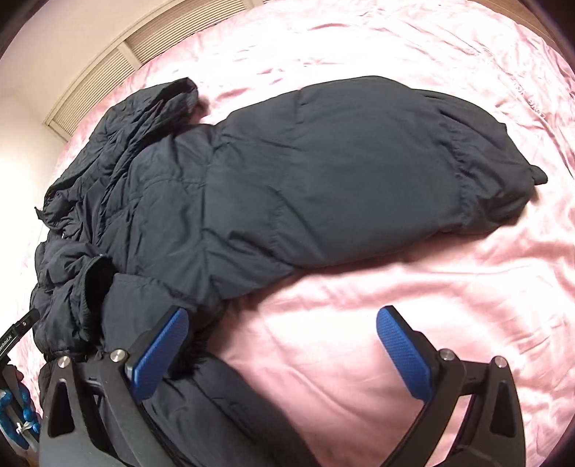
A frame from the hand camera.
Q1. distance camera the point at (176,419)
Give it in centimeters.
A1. about 10.8 centimeters

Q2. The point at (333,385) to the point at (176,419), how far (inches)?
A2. about 4.8 inches

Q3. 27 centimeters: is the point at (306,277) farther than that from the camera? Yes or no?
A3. no

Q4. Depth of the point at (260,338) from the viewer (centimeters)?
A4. about 17.4 centimeters

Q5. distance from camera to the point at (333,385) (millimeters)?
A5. about 137 millimeters

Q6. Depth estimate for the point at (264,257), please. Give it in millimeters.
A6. about 162 millimeters

